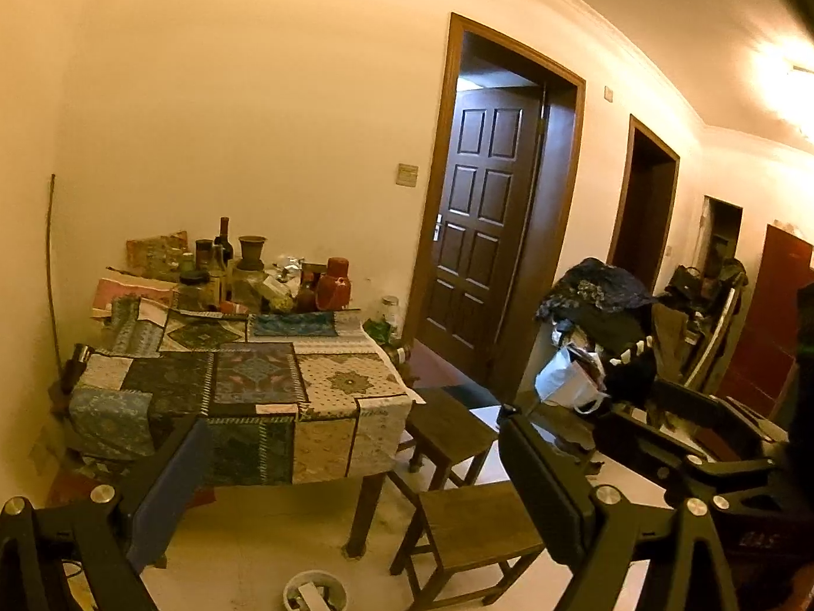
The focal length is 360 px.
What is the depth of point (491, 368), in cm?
212.1
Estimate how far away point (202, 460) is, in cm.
10.8
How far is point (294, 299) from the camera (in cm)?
110.2
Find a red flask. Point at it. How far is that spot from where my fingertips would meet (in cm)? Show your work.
Where the fingertips would meet: pixel (354, 412), depth ≈ 13.1 cm
Red flask: pixel (333, 291), depth ≈ 103.3 cm
Forward = object depth - fingertip depth = 103.3 - 13.1 = 90.2 cm
Right of the fingertips ≈ -6.1 cm
Down from the fingertips ≈ -11.2 cm
Distance = √(forward² + right² + down²) = √(90.2² + (-6.1)² + (-11.2)²) = 91.1 cm
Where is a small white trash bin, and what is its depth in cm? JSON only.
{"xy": [315, 601], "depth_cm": 76.4}
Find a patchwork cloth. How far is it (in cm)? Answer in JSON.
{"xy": [242, 386], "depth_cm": 72.5}
